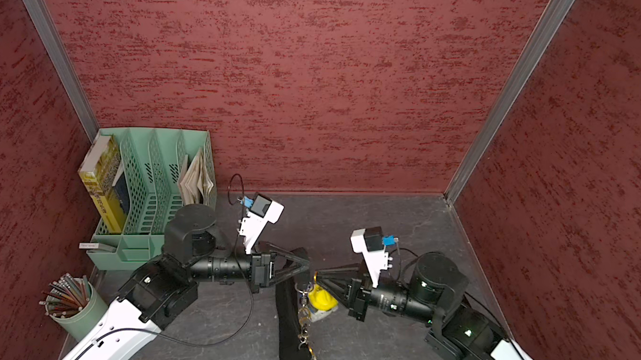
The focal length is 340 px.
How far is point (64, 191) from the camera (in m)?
0.932
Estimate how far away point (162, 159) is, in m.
1.100
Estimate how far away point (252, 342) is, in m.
0.893
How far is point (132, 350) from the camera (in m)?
0.454
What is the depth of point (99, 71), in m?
0.925
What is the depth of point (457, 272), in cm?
48.7
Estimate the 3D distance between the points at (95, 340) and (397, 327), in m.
0.756
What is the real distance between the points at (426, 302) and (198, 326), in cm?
61.7
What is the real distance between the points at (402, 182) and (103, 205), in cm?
99.1
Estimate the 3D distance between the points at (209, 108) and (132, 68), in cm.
22.2
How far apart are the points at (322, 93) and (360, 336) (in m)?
0.672
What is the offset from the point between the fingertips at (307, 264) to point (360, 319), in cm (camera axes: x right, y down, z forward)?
8.5, 8.9, -1.0
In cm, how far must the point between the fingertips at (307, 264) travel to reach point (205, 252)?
17.4
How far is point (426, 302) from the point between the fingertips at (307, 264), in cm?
18.8
